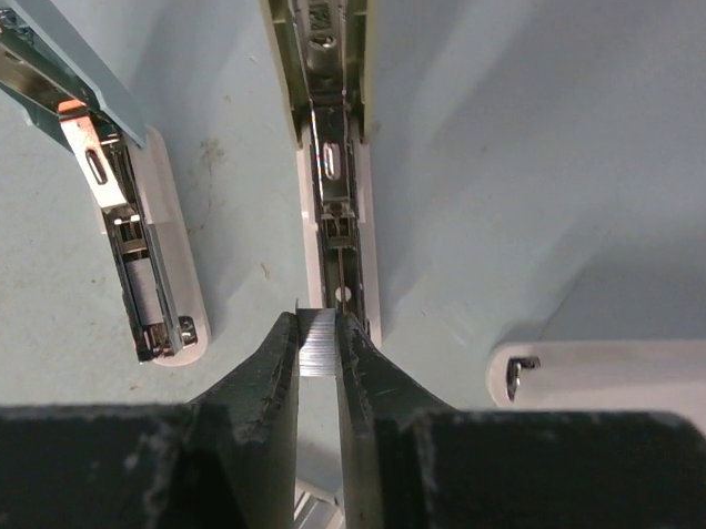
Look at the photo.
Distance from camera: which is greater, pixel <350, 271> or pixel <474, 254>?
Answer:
Pixel <474, 254>, by depth.
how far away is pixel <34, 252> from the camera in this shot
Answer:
Looks like 20.6cm.
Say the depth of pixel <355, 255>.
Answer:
I'd say 18.2cm.
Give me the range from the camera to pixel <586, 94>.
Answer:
20.5cm from the camera.
